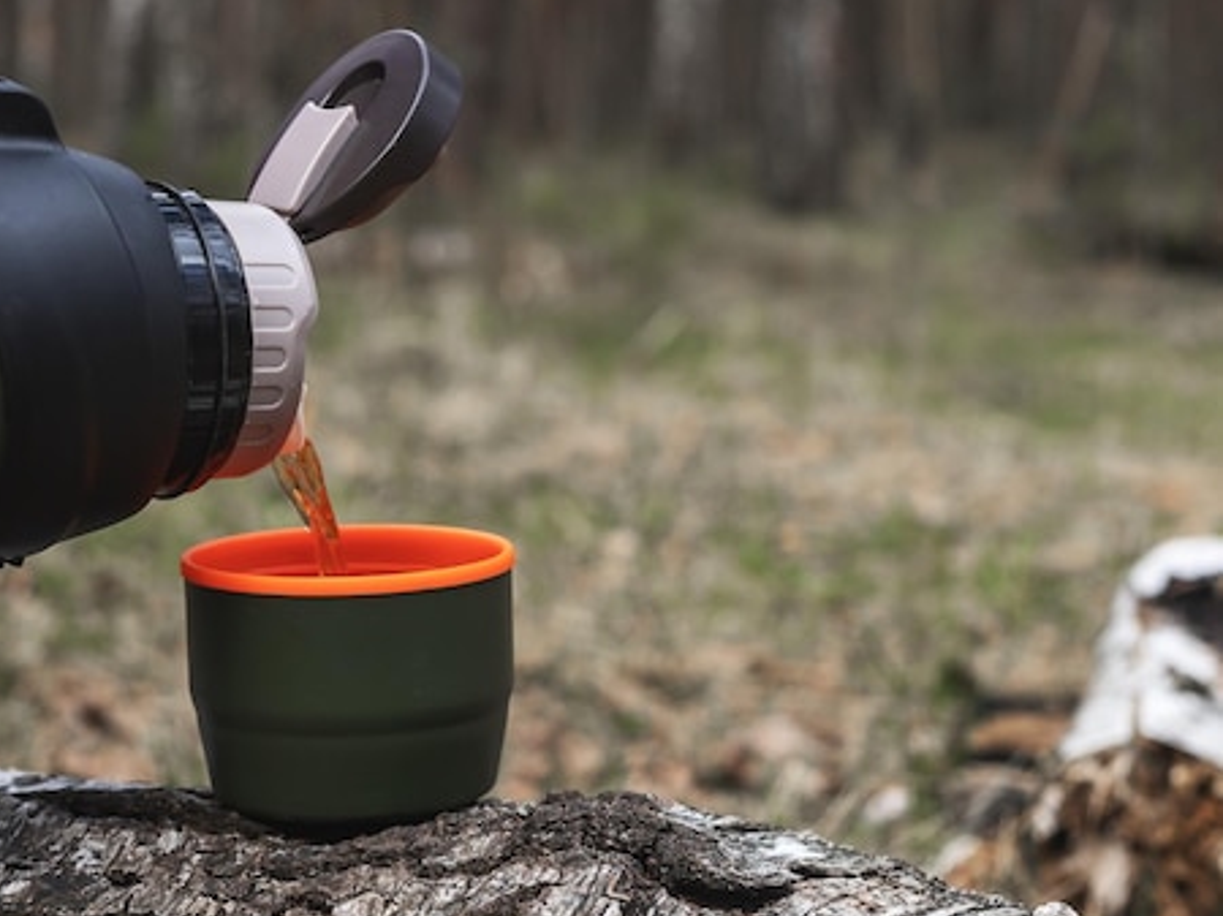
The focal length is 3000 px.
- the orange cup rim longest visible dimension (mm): 96
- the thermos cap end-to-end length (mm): 66
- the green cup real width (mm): 88
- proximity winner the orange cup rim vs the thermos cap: thermos cap
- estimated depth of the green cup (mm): 804
